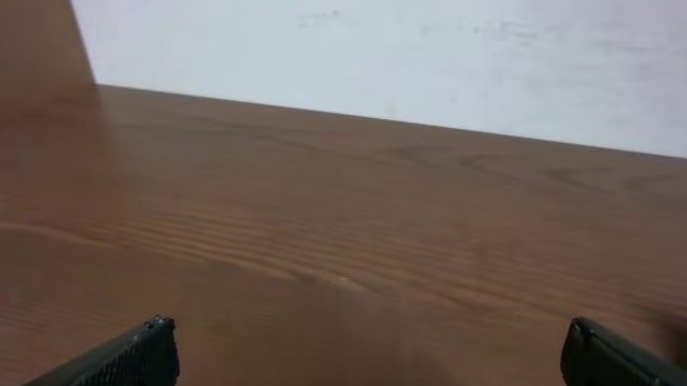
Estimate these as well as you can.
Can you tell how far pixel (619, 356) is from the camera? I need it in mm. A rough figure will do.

roughly 74 millimetres

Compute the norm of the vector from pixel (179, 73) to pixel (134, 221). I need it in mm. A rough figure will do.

roughly 344 millimetres

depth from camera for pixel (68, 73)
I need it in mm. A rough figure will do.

roughly 647 millimetres

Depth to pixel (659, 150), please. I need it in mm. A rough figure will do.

roughly 550 millimetres

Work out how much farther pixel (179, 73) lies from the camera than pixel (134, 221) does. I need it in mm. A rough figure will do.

roughly 261 millimetres

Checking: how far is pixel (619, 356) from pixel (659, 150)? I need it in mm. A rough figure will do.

roughly 628 millimetres

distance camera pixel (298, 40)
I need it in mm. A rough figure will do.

roughly 583 millimetres

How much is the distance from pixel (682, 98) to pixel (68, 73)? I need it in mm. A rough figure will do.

roughly 889 millimetres

